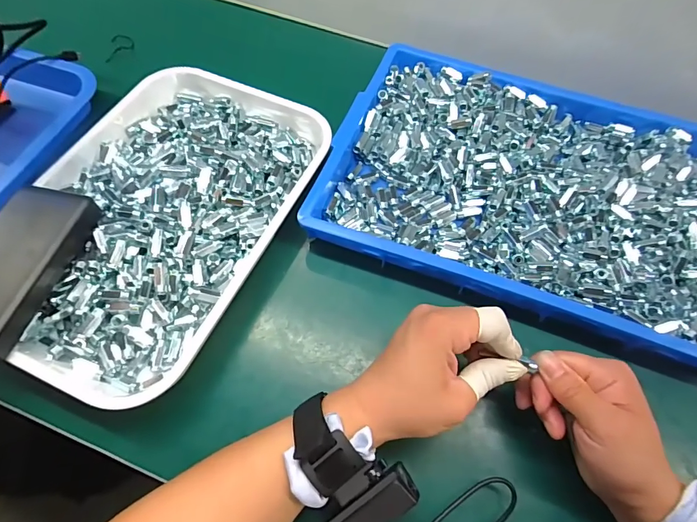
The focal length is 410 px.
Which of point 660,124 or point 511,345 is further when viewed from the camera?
point 660,124

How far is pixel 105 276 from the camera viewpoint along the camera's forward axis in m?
0.382

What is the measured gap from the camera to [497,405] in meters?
0.346

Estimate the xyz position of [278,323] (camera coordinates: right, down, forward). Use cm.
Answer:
(-6.6, 5.9, 39.0)

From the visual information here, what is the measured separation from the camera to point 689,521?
0.247 m

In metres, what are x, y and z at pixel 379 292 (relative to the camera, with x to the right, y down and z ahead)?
(0.031, 0.030, 0.392)

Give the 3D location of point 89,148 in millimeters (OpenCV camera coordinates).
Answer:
(-273, -119, 446)

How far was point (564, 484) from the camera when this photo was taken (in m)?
0.309

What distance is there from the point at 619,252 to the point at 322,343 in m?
0.300

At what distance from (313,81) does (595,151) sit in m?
0.446

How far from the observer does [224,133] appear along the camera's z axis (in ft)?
1.477

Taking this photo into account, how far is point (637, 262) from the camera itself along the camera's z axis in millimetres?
365

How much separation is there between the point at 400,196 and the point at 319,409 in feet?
0.806

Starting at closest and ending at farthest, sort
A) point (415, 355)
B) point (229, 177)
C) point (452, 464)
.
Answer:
point (415, 355), point (452, 464), point (229, 177)

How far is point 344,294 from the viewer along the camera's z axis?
0.395 meters

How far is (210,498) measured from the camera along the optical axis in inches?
10.42

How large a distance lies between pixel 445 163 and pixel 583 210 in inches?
5.97

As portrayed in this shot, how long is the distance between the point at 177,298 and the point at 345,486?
218 millimetres

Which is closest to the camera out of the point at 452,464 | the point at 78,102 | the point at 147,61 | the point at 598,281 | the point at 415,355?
the point at 415,355

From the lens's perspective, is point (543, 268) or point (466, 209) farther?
point (466, 209)

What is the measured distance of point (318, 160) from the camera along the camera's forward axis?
42.8 cm

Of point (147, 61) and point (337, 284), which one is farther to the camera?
point (147, 61)

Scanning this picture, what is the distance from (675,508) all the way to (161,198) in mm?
474
